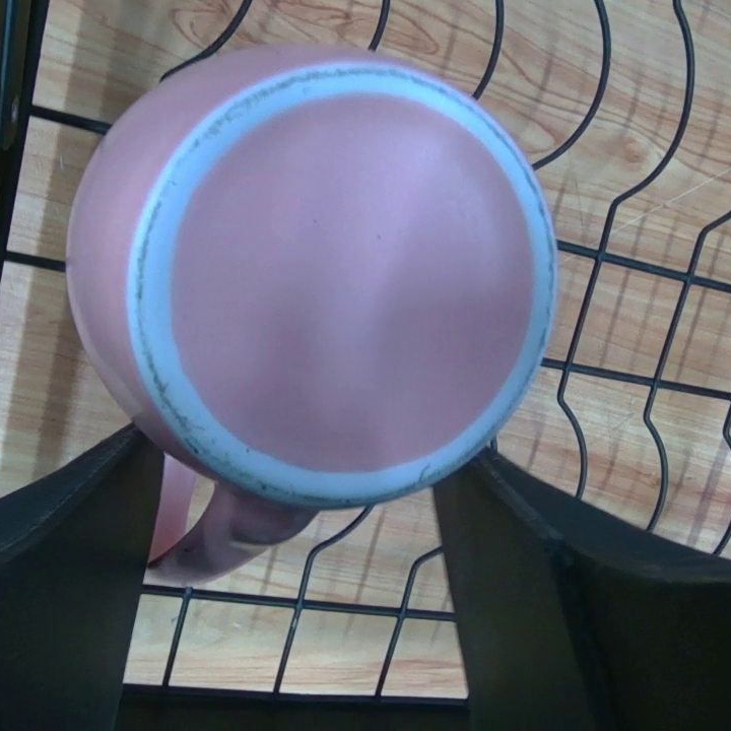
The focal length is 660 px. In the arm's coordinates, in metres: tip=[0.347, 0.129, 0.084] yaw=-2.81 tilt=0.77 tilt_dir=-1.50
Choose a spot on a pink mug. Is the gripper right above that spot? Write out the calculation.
Pink mug: pixel (326, 275)
Spot straight below the gripper: (247, 386)
Offset right in the picture: about -0.009 m (measured parallel to the ground, though from here the point appears right of the landing spot)
Offset up in the picture: about 0.037 m
Picture right, in the arm's axes = (cos(yaw), sin(yaw)) = (cos(-2.81), sin(-2.81)) = (-0.946, -0.326)
Picture up, in the arm's axes = (-sin(yaw), cos(yaw)) = (0.326, -0.946)
Move = offset right * picture right + offset up * picture up = -0.009 * (-0.946, -0.326) + 0.037 * (0.326, -0.946) = (0.021, -0.032) m
Target = tip + move = (0.347, 0.129) + (0.021, -0.032) = (0.368, 0.097) m
Length of the move = sqrt(0.021^2 + (-0.032)^2) = 0.038 m
Lined up (within 0.02 m)? 0.038 >= 0.02, so no
